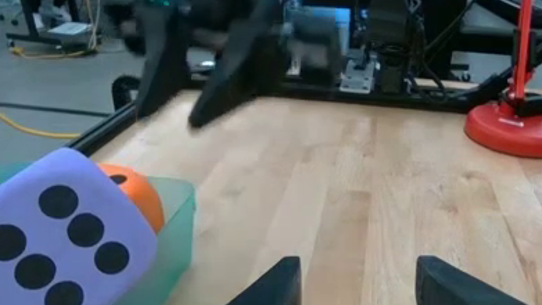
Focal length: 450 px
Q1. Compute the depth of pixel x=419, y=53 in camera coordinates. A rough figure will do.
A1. 74 cm.

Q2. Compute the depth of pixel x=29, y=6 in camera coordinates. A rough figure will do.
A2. 447 cm.

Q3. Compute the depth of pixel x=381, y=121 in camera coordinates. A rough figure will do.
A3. 68 cm.

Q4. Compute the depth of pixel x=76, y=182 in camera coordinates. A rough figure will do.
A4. 21 cm.

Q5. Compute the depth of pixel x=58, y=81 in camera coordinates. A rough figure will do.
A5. 363 cm.

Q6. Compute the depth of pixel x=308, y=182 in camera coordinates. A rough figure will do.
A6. 51 cm.

